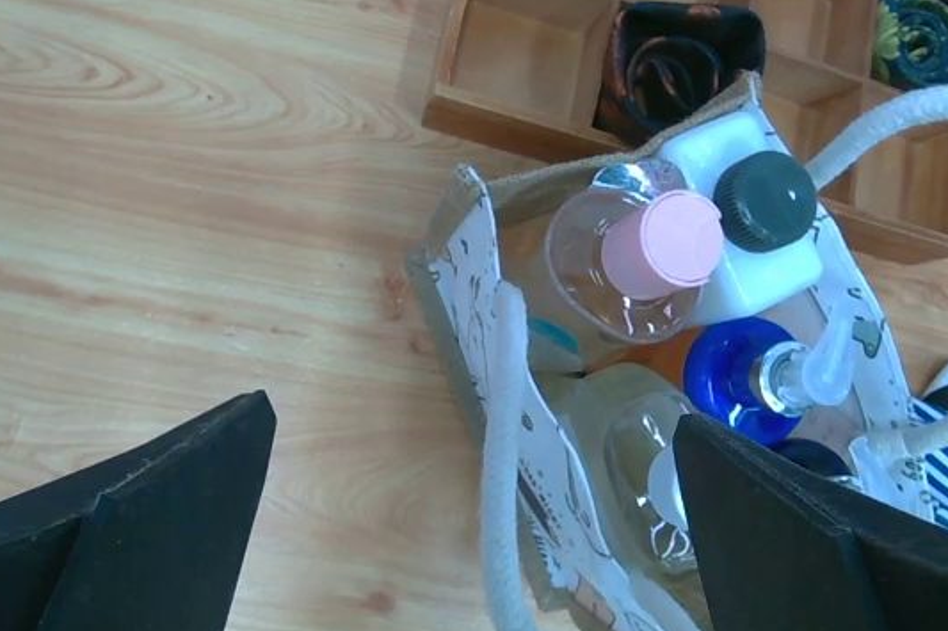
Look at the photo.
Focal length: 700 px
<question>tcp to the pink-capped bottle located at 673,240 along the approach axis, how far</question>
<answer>7.6 centimetres.</answer>
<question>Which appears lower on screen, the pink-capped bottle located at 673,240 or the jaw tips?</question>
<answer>The jaw tips.</answer>
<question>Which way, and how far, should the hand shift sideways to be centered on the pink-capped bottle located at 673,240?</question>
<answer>Right: 5.9 centimetres.</answer>
